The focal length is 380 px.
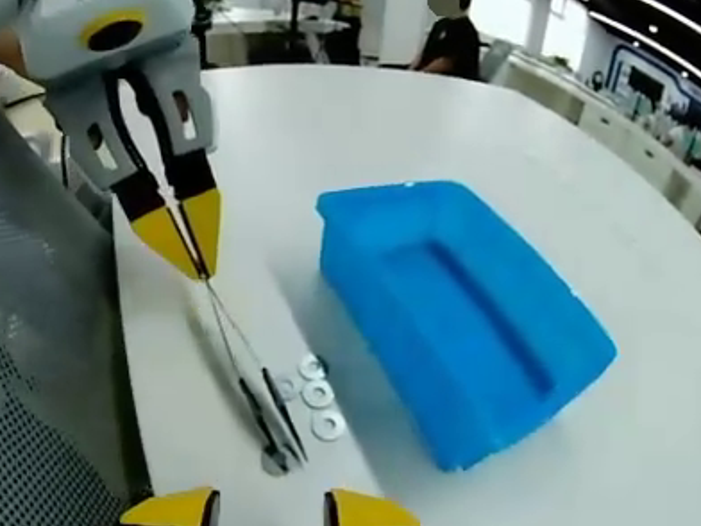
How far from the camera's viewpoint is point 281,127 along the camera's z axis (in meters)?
0.434

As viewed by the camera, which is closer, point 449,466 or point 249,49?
point 449,466

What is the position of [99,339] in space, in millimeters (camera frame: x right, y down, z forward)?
(-150, 44, 188)

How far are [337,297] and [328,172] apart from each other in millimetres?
165

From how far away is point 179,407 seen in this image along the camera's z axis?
15.9cm

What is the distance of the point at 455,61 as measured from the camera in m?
1.760

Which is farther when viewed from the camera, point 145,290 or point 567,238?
point 567,238

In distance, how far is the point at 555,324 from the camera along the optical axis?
20.9 centimetres

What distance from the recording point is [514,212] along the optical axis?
1.251ft

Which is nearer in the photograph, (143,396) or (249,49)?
(143,396)

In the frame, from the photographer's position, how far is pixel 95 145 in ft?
0.485

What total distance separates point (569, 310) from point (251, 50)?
275.4cm

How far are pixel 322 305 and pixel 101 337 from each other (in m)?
0.140

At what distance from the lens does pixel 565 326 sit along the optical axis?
20.2cm

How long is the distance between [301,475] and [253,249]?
15.6 centimetres

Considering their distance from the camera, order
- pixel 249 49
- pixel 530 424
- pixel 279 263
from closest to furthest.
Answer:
pixel 530 424
pixel 279 263
pixel 249 49

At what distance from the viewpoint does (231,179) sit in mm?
324

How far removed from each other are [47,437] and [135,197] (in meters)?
0.130

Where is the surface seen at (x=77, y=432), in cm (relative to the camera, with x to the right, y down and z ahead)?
(-13.6, 8.5, 14.1)

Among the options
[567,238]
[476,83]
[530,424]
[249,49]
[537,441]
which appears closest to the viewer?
[530,424]

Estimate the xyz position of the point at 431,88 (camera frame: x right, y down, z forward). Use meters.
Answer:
(0.193, -0.380, 0.758)

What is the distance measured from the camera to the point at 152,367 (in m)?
0.171

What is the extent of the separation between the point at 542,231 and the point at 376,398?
0.924 feet
